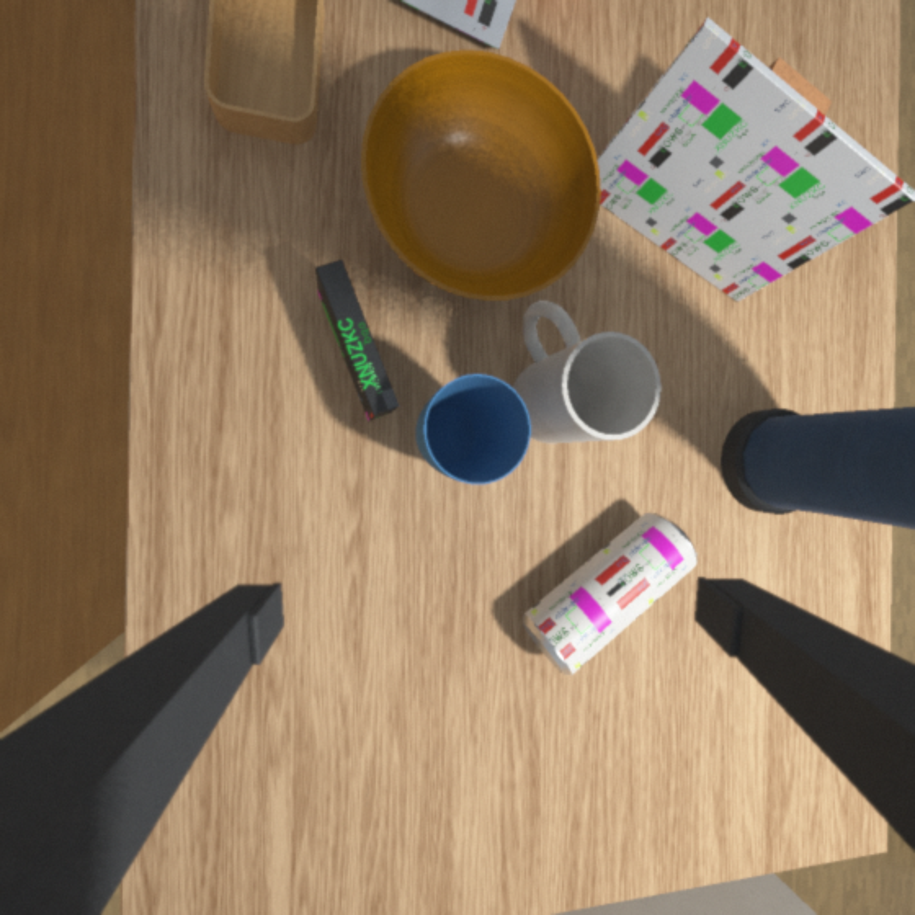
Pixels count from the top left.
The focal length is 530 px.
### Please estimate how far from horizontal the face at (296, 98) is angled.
0 deg

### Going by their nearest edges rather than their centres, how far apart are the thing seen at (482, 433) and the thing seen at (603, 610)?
4in

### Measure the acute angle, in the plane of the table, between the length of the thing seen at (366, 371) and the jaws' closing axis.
69 deg

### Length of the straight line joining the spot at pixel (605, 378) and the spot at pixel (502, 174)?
7in

